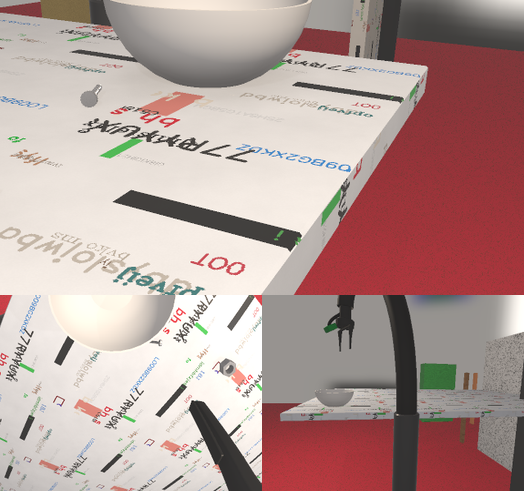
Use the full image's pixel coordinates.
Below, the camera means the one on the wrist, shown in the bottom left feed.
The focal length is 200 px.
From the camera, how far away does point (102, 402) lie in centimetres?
40.7

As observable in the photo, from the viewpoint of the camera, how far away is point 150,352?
0.360 metres

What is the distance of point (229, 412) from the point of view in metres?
0.468

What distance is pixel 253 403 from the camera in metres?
0.465

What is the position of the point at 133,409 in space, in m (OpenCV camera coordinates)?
(0.007, 0.034, 0.424)

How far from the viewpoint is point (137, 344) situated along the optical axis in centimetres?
28.2

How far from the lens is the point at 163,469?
1.830 feet

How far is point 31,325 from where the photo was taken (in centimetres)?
30.3

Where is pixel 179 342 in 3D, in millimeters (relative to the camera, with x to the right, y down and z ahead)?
(93, -92, 356)

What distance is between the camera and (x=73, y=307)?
0.911 ft

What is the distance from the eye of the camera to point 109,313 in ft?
1.011
